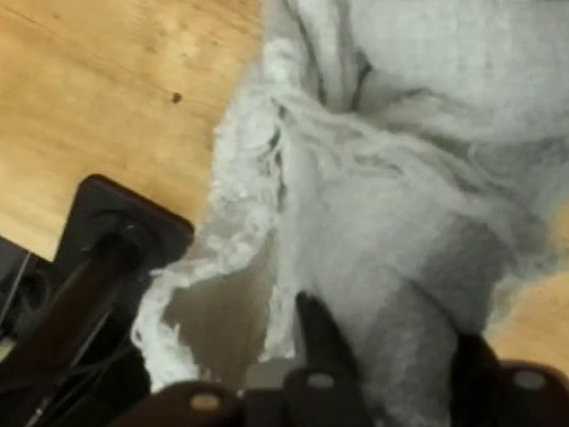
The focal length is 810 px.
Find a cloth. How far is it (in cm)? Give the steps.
Position in the image: (482, 54)
Opposite edges: (237, 92), (548, 229)
Size in pixels = sqrt((548 - 237)^2 + (229 - 92)^2) = 340 px
Actual size: about 6.6 cm
Distance = focal length * actual size / size in pixels = 810 * 6.6 / 340 = 15.7 cm
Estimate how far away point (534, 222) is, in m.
0.15
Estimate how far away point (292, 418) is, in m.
0.12
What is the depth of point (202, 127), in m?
0.44
